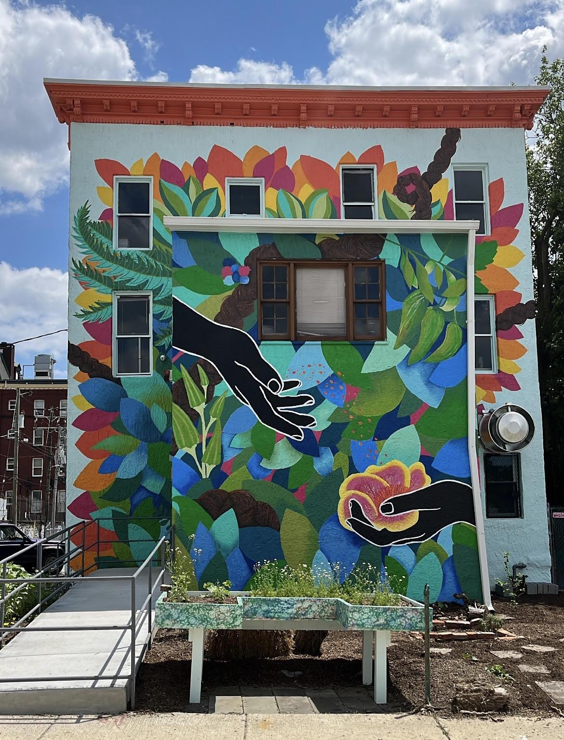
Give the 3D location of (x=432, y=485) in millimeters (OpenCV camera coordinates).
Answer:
(2678, 2055, 12812)

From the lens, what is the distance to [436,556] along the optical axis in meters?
12.6

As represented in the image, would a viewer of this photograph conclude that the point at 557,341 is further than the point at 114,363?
Yes

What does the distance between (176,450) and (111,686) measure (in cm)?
494

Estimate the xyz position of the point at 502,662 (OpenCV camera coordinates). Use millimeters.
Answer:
(3016, 4010, 9844)

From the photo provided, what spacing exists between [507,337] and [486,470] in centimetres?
314

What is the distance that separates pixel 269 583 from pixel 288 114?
11.6 meters

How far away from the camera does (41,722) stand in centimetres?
775

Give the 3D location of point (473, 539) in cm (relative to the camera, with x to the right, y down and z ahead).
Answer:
(341, 301, 1277)

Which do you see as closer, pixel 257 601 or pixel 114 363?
pixel 257 601

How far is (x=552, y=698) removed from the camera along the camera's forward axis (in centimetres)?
853

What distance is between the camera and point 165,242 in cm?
1678

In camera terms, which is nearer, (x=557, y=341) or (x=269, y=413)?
(x=269, y=413)

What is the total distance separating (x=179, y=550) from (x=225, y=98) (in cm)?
1068

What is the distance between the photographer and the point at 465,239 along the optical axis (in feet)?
44.3

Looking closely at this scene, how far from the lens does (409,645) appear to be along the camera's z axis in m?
10.8

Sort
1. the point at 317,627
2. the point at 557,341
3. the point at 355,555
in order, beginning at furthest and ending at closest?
1. the point at 557,341
2. the point at 355,555
3. the point at 317,627

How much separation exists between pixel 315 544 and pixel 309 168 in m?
9.19

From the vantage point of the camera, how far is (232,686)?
30.1ft

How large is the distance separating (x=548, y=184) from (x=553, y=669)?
1824 cm

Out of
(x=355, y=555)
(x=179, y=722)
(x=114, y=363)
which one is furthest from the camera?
(x=114, y=363)

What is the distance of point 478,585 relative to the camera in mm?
12695

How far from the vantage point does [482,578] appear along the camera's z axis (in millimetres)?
12617
